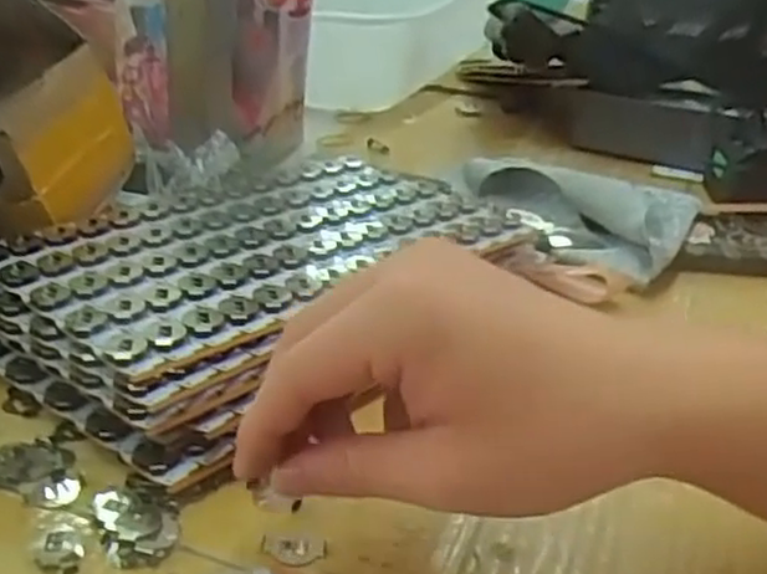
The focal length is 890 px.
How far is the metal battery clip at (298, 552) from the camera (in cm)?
30.7
